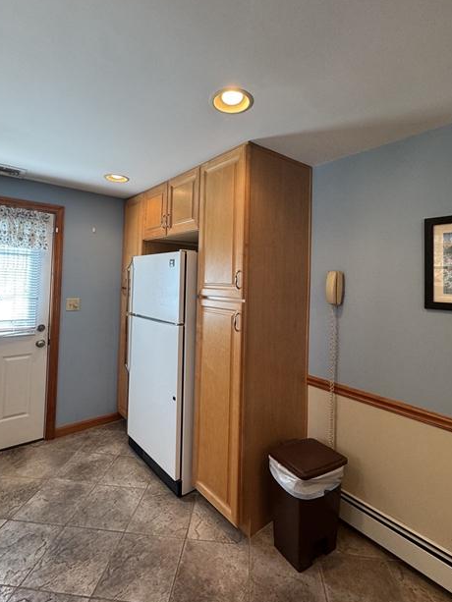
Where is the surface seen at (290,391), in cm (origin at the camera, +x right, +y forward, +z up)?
(41, 206, -56)

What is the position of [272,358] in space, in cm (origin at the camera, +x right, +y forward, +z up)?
(28, 194, -34)

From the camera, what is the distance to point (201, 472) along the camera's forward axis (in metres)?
2.13

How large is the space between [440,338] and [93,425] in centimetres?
298

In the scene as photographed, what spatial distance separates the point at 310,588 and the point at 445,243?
5.85ft

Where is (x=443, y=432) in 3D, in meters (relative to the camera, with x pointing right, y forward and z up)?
(1.05, 1.57, -0.62)

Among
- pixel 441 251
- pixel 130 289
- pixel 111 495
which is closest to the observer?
pixel 441 251

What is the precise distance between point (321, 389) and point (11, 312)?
2.53 meters

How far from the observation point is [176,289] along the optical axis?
6.75 feet

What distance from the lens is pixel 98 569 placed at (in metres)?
1.68

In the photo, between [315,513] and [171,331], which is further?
[171,331]

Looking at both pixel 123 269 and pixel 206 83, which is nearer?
pixel 206 83

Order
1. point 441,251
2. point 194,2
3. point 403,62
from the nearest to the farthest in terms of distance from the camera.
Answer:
1. point 194,2
2. point 403,62
3. point 441,251

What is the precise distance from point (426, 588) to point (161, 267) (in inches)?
87.6

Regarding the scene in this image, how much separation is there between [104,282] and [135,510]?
1.92 m

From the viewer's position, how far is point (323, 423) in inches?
81.3

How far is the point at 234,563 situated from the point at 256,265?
5.12ft

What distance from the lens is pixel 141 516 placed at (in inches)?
79.8

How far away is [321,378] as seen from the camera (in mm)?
2060

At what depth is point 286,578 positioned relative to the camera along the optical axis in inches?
65.6

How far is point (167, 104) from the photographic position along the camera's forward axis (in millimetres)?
1326

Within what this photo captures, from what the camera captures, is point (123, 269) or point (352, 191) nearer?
point (352, 191)

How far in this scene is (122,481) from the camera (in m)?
2.34
